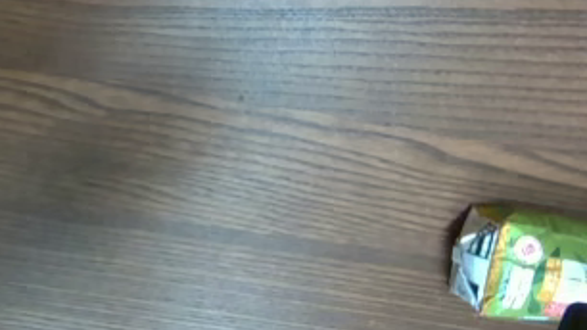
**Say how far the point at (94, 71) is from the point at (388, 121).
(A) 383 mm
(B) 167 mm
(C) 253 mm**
(B)

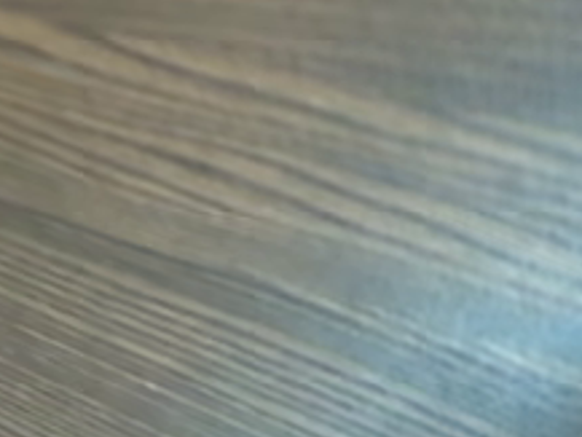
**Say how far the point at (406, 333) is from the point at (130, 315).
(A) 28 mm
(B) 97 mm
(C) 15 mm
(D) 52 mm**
(B)

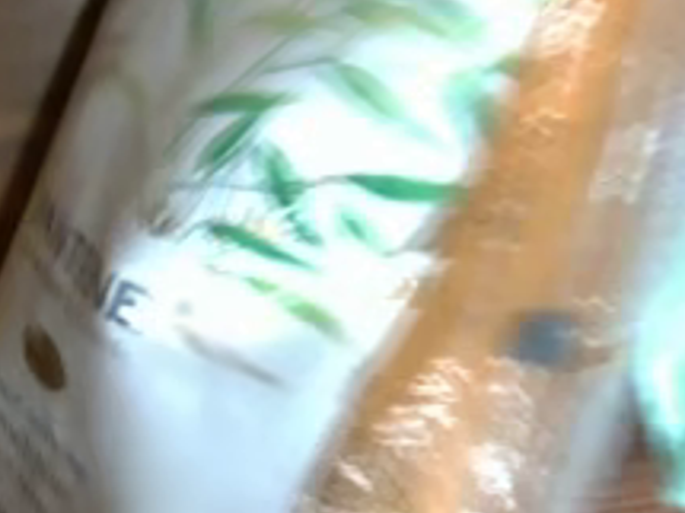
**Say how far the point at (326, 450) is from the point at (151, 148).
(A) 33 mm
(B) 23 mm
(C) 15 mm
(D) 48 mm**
(D)

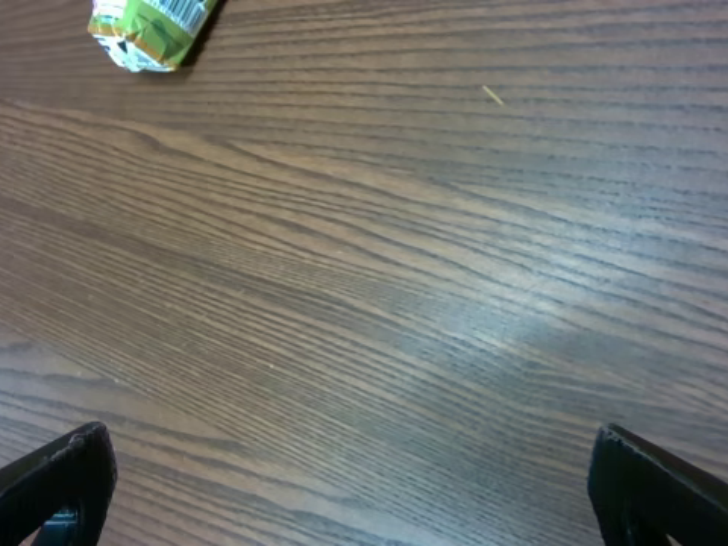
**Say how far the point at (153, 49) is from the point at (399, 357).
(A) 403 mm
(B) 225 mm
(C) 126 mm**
(B)

